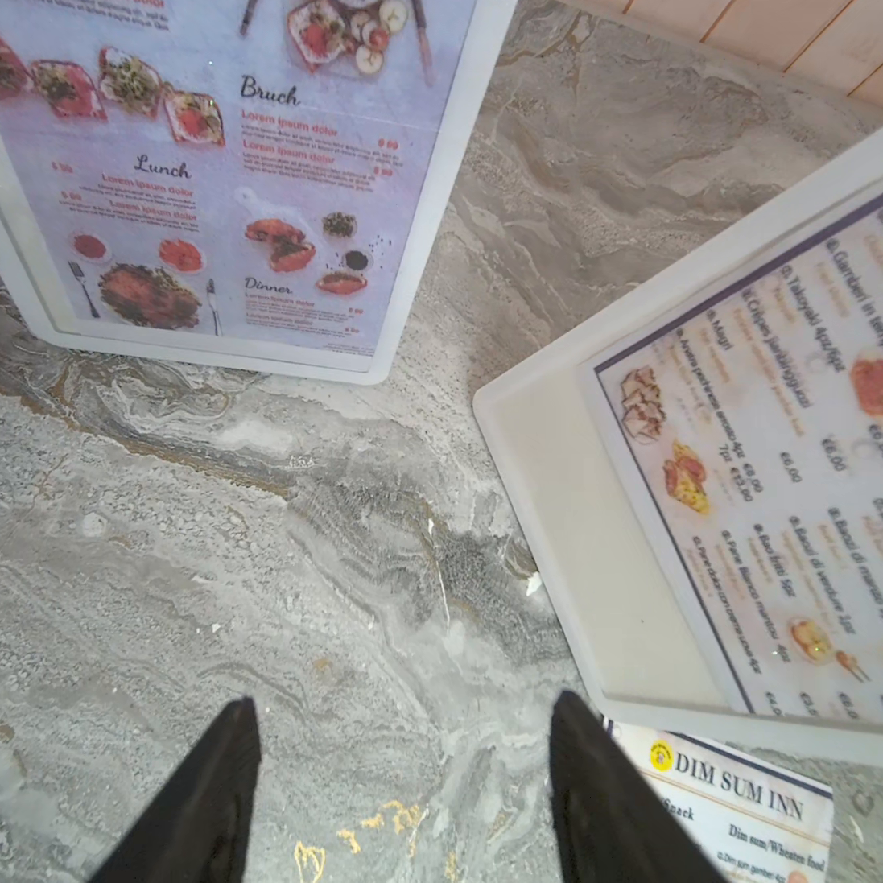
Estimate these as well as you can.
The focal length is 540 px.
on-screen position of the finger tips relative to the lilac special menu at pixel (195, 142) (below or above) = Below
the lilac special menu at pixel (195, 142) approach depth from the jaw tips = 5 in
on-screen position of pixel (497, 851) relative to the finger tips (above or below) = Below
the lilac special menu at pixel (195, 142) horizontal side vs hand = Left
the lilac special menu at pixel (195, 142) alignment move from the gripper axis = Left by 3 in, up by 3 in
